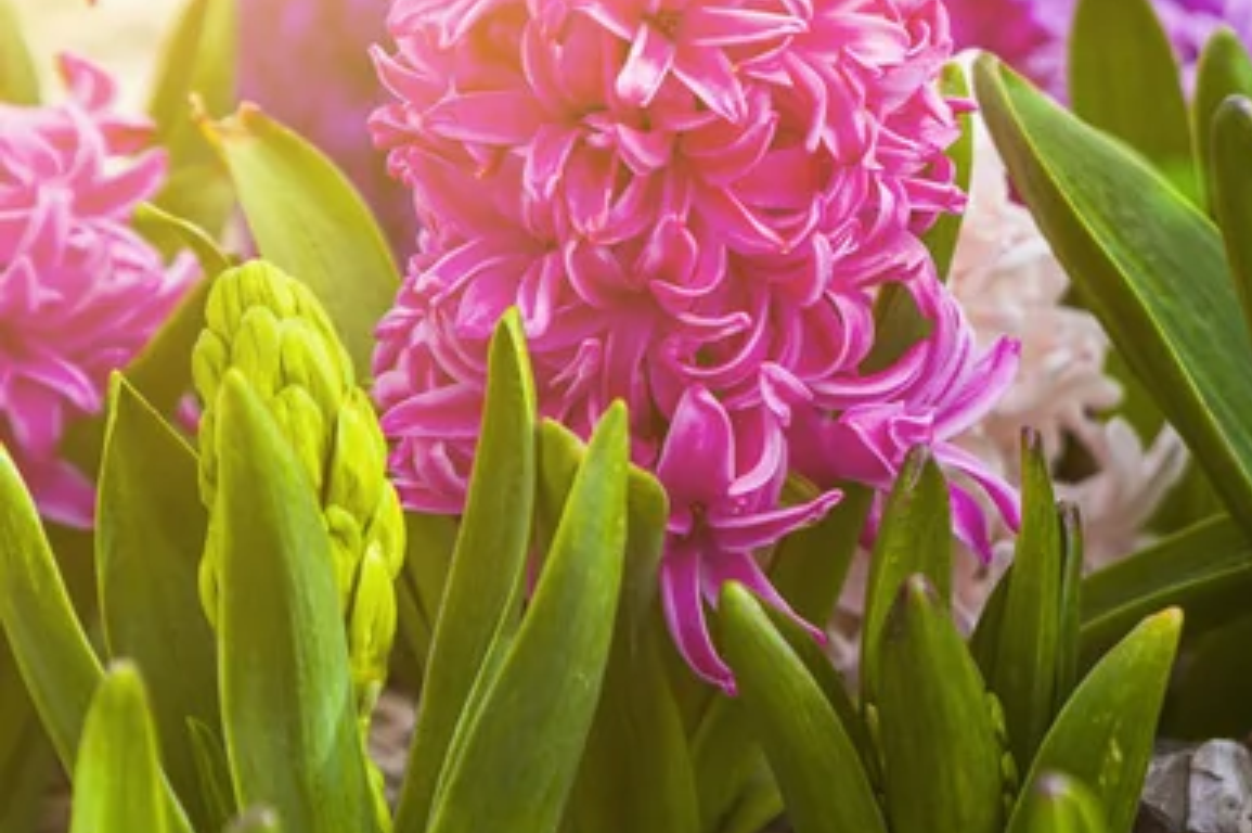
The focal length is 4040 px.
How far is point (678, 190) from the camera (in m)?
0.576
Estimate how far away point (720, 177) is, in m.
0.575
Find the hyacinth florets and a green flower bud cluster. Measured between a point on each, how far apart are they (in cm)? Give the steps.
Hyacinth florets: at (687, 135), depth ≈ 57.7 cm
Green flower bud cluster: at (320, 440), depth ≈ 55.5 cm
Gap in the image plane ≈ 6.5 cm
Depth gap = 57.7 - 55.5 = 2.2 cm
Distance = sqrt(gap in the image plane^2 + depth gap^2) = sqrt(6.5^2 + 2.2^2) = 6.9 cm
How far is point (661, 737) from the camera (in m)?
0.624
